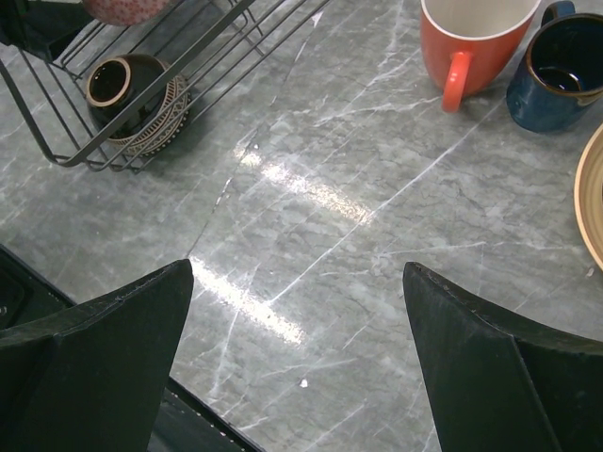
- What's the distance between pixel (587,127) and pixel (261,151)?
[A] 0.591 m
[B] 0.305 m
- [B] 0.305 m
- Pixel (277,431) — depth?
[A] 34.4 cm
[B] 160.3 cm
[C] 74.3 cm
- [A] 34.4 cm
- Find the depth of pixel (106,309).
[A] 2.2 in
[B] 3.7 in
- [B] 3.7 in
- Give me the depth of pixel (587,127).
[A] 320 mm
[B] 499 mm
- [A] 320 mm
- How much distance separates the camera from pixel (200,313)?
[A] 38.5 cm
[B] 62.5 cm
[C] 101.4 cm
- [A] 38.5 cm
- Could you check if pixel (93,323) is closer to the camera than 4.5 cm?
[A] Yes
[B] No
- [B] No
